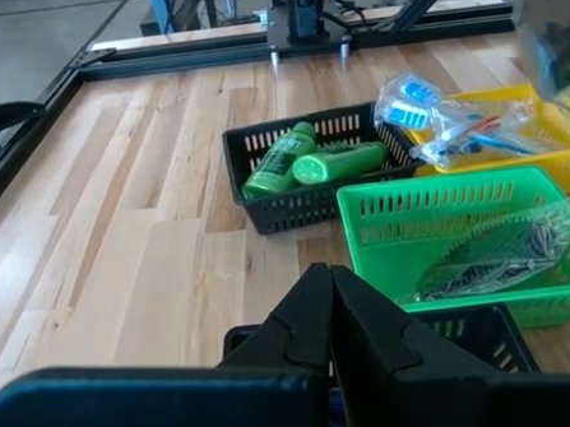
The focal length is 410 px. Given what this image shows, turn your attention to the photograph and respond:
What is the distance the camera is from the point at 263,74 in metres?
0.617

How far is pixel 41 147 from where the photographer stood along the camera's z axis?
1.736 ft

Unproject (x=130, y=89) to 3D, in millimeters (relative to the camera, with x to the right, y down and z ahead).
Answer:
(-233, -187, 629)

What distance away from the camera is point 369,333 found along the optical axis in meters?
0.070

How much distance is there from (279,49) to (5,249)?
45.1 cm

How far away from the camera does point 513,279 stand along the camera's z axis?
9.30 inches

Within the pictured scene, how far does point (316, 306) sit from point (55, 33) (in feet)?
15.201

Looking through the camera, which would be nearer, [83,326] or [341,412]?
[341,412]

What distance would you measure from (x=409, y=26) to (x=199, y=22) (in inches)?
78.64

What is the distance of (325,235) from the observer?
1.169 feet

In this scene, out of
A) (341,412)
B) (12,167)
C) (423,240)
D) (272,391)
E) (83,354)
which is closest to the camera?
(272,391)

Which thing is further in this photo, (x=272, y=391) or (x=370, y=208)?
(x=370, y=208)

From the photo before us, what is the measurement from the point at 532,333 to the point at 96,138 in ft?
1.675

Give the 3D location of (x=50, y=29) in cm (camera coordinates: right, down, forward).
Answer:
(-223.0, -174.7, 395.5)

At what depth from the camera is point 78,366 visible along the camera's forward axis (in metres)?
0.289

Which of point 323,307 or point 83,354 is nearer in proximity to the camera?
point 323,307

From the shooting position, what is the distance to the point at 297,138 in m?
0.368

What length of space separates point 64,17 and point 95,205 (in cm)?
472.0

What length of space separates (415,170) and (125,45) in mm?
628

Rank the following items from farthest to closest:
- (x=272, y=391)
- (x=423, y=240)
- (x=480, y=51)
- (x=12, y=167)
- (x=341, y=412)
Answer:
1. (x=480, y=51)
2. (x=12, y=167)
3. (x=423, y=240)
4. (x=341, y=412)
5. (x=272, y=391)

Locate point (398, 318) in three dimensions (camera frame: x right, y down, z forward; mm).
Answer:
(21, 19, 75)

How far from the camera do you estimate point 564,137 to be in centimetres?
37.4

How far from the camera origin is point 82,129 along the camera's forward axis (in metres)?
0.553
